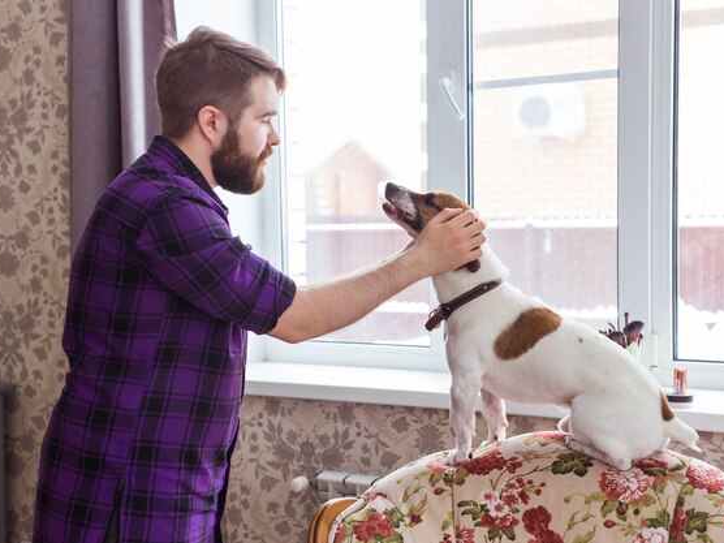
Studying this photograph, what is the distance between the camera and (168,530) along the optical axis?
143cm

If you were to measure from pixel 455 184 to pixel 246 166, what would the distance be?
0.89 m

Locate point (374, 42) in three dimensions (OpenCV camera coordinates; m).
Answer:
(0.03, -0.63, 2.47)

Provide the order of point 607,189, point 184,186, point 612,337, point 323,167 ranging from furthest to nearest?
point 323,167 > point 607,189 > point 612,337 > point 184,186

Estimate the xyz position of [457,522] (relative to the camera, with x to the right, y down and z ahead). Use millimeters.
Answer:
(164, 432, 1544)

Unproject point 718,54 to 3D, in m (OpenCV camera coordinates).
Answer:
(0.81, -0.49, 2.04)

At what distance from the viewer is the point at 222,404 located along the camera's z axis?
4.81 ft

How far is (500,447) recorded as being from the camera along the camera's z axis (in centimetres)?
158

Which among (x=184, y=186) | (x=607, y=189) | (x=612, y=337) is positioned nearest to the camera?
(x=184, y=186)

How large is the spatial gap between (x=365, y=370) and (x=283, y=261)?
0.43 metres

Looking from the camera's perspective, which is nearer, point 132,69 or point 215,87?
point 215,87

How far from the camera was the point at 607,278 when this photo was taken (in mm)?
2174

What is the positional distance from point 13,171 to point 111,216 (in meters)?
1.38

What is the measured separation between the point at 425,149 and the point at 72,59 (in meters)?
0.93

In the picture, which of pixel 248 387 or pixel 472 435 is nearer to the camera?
pixel 472 435

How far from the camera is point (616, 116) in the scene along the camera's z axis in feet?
6.99

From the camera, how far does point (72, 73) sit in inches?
89.3

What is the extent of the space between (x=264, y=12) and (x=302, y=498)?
1367 millimetres

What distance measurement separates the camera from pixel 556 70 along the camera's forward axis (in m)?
2.20

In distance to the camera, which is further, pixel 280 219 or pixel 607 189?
pixel 280 219

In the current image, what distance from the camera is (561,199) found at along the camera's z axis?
87.4 inches

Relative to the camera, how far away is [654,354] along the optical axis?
6.68 feet

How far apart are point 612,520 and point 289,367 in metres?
1.23
